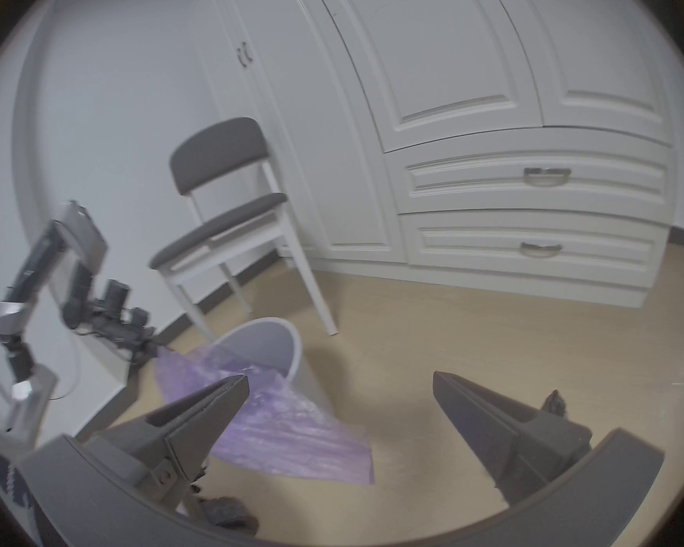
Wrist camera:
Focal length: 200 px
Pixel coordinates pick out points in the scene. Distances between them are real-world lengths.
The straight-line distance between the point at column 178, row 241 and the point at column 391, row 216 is 59 cm.
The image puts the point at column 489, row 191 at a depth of 40 cm.
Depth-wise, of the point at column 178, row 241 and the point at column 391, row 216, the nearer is the point at column 178, row 241.
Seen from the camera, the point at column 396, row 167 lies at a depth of 51 cm.
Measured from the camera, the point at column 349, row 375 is 47 cm away.
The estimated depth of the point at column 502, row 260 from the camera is 47 cm.
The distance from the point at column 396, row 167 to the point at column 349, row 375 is 57 cm.
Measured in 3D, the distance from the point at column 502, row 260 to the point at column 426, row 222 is 24 cm.
